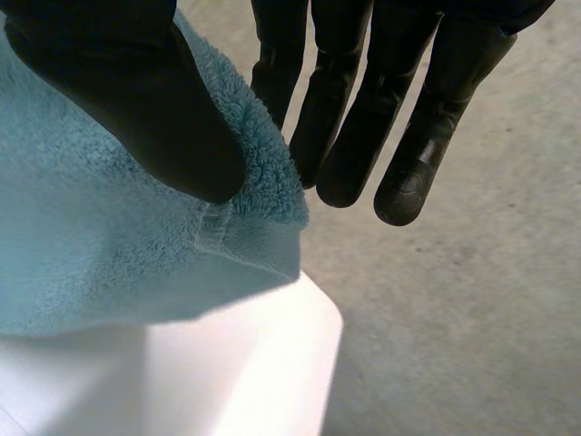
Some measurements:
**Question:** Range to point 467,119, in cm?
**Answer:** 61.9 centimeters or so.

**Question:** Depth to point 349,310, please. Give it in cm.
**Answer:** It's about 76.9 centimeters away.

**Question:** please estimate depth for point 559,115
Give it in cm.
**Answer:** Somewhere near 58.3 centimeters.

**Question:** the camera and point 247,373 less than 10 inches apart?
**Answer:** no

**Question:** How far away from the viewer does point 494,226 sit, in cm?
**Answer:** The depth is 65.2 centimeters.

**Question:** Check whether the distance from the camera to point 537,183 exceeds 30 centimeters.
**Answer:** yes

